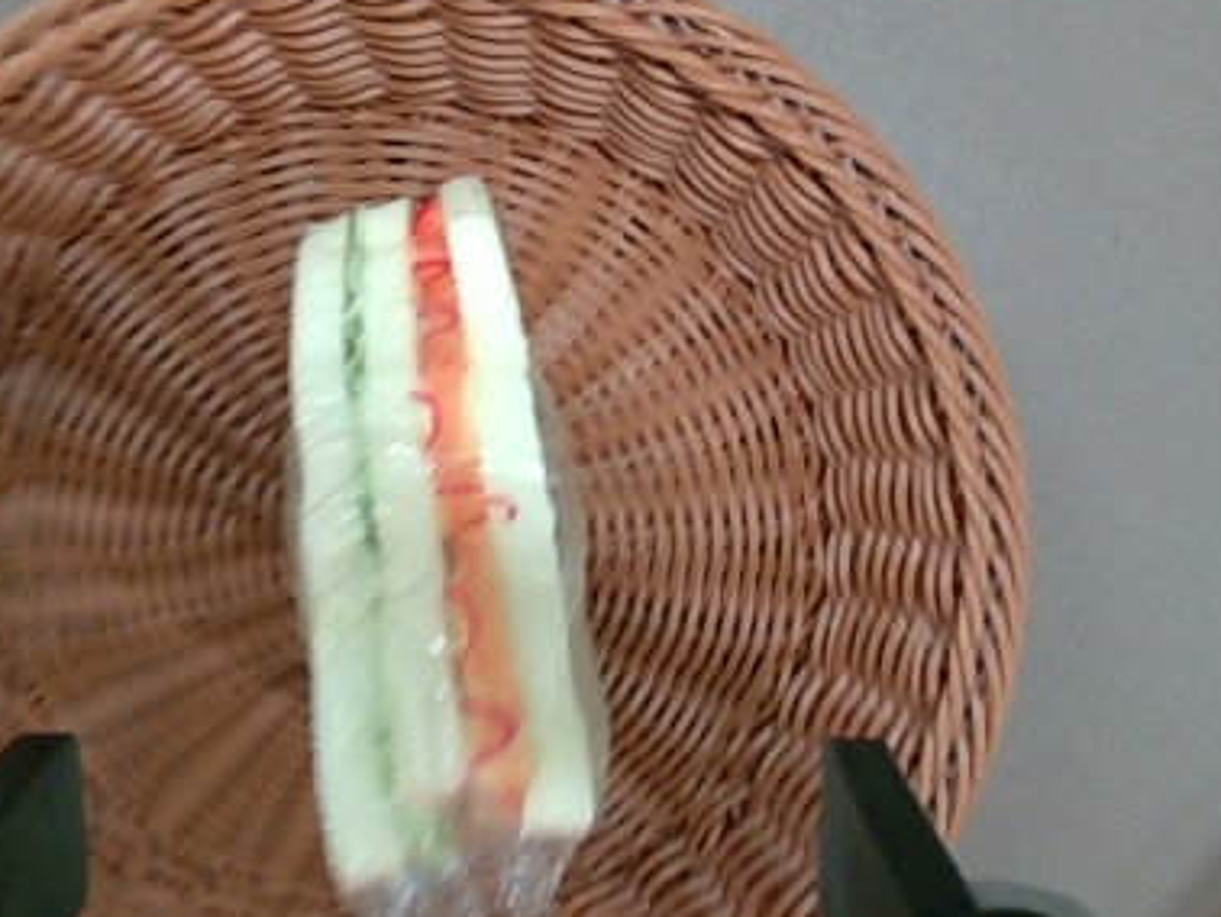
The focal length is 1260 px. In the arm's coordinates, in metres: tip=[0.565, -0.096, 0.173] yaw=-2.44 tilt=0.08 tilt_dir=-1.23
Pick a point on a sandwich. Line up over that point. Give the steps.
Sandwich: pixel (434, 563)
Where the gripper would land: (476, 604)
Offset right in the picture: about -0.008 m
Offset up in the picture: about 0.006 m
Picture right, in the arm's axes = (cos(yaw), sin(yaw)) = (cos(-2.44), sin(-2.44)) = (-0.764, -0.645)
Picture up, in the arm's axes = (-sin(yaw), cos(yaw)) = (0.645, -0.764)
Move = offset right * picture right + offset up * picture up = -0.008 * (-0.764, -0.645) + 0.006 * (0.645, -0.764) = (0.010, 0.001) m
Target = tip + move = (0.565, -0.096) + (0.010, 0.001) = (0.575, -0.095) m
Distance to move = sqrt(0.010^2 + 0.001^2) = 0.010 m
Already lined up (within 0.02 m)? 0.010 < 0.02, so yes
